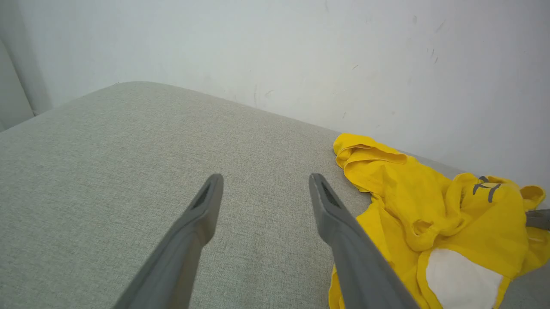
i need the depth for the spot at pixel (197,224) Answer: 7.4 cm
Say which is more distant from the camera: the scuffed white wall at (300,52) or the spot at pixel (111,256). Answer: the scuffed white wall at (300,52)
Distance of the spot at pixel (240,249) from the lens? Answer: 18.5 cm
does the spot at pixel (417,17) sit further than 90 cm away from the lens Answer: no
please estimate depth for the spot at pixel (362,46) Answer: 50.3 cm
Quick one: depth of the spot at pixel (36,78)? Answer: 68.3 cm
Can you estimate how far the scuffed white wall at (300,52) is from the spot at pixel (362,46)? Answer: 14.6 cm
